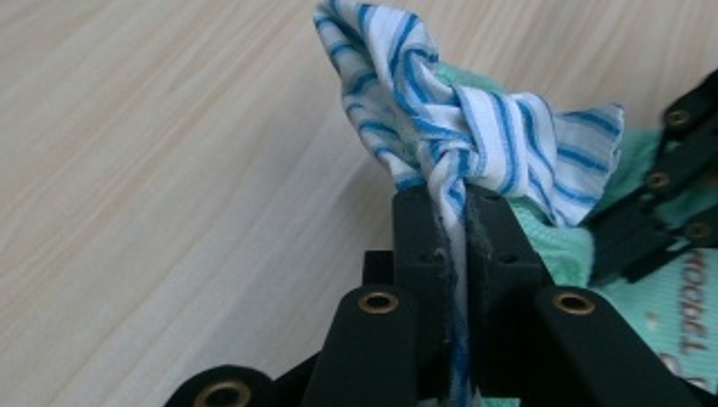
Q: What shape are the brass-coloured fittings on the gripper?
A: They are round rings.
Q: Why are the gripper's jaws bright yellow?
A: They aren't yellow; they're black.
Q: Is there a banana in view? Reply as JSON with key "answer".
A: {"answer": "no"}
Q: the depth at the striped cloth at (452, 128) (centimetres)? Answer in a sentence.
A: From the look of it, the striped cloth at (452, 128) is 10.4 cm from the camera.
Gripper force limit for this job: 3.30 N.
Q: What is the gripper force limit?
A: 3.30 N
